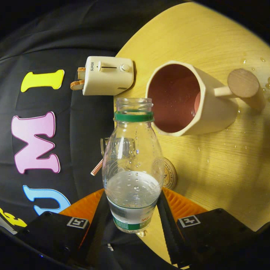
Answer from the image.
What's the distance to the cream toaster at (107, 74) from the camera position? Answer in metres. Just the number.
0.30
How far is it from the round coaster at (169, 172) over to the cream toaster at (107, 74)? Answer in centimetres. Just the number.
33
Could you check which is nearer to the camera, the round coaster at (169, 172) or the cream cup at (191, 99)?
cream cup
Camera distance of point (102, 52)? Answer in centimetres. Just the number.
68
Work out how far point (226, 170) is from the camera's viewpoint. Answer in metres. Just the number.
0.14
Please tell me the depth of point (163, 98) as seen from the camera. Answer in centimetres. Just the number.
13
